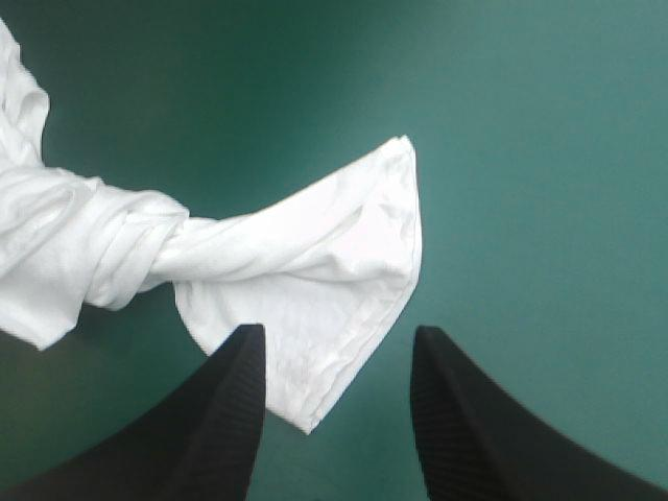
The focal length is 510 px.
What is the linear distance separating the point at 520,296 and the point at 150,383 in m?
0.266

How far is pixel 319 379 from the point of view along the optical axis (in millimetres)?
353

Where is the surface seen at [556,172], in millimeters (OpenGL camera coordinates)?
(168, 40, -391)

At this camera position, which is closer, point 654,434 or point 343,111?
point 654,434

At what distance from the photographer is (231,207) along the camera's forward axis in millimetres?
401

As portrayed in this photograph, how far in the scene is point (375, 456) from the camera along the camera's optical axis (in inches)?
13.38

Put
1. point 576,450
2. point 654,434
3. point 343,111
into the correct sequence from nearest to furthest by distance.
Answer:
point 576,450 → point 654,434 → point 343,111

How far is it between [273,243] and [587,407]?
234 mm

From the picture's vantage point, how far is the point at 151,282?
37.1cm

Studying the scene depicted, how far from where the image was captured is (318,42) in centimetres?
44.6

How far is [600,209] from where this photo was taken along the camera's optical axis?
1.242 feet

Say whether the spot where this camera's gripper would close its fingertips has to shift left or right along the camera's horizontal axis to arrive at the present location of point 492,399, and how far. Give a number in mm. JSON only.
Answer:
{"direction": "right", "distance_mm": 25}

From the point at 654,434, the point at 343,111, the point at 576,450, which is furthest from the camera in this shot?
the point at 343,111

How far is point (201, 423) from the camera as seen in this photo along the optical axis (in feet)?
0.255

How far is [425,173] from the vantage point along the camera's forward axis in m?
0.399

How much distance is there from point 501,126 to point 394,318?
17.4 centimetres

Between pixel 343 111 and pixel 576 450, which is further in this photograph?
pixel 343 111

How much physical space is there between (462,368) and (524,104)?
361 millimetres

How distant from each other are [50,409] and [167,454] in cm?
35.6

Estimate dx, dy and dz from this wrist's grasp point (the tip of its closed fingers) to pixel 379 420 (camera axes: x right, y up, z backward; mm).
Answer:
(30, -97, -224)

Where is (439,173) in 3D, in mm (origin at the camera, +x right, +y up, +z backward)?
(83, 41, -398)

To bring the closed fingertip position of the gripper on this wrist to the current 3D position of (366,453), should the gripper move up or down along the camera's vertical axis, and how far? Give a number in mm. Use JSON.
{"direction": "down", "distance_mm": 117}

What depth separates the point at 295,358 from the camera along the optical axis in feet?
1.177

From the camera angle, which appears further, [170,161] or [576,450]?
[170,161]

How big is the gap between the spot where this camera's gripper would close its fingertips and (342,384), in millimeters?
244

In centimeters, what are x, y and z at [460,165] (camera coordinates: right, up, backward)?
(9.9, 4.7, -39.9)

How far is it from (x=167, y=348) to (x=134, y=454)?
1.049 ft
